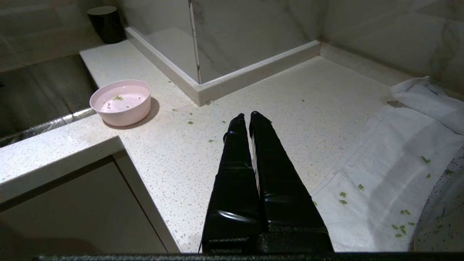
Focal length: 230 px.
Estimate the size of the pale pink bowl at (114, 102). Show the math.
Real span ~ 12.8 cm
Edges: (89, 102), (150, 102)
Apparent span = 150 - 89 = 61 px
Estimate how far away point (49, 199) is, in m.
0.469
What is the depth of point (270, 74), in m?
0.611
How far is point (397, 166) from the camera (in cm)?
38.5
